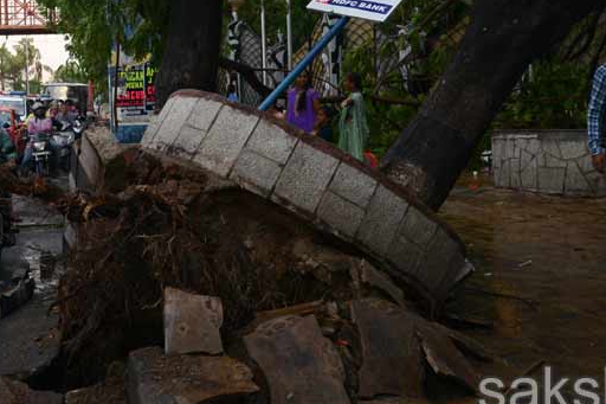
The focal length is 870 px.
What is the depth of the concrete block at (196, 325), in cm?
388.9
